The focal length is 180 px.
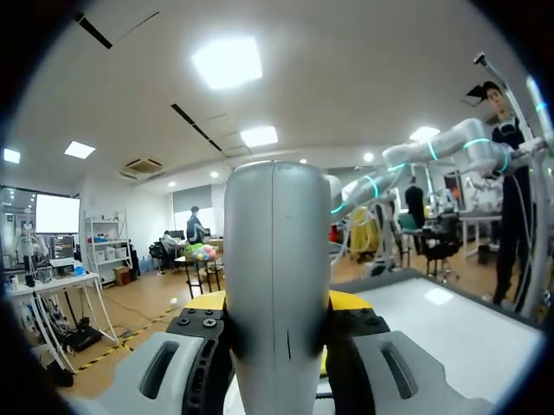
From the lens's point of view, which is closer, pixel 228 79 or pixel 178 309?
pixel 228 79

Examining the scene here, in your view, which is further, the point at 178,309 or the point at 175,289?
the point at 175,289

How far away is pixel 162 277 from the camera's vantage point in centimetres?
354.5

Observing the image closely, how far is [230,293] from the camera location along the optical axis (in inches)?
2.98

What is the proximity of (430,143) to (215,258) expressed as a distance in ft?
6.820

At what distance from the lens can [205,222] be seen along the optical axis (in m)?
5.106

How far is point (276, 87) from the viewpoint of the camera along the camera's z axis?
185.1cm

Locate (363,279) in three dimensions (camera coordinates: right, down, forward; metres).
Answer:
(0.337, 0.270, 0.670)

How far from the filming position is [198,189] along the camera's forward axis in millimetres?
5185

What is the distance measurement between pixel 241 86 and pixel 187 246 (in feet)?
6.819

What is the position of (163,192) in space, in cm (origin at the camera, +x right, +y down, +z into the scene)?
(-370.2, -68.7, 487.2)

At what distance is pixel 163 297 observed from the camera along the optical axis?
7.740ft

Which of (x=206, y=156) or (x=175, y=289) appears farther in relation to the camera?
(x=206, y=156)

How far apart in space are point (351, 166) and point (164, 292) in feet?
18.586

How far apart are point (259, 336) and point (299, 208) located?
2.32 inches

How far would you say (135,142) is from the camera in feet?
7.109

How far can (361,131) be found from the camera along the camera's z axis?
3.145 m

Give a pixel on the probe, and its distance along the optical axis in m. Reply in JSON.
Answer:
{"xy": [277, 277], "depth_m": 0.070}
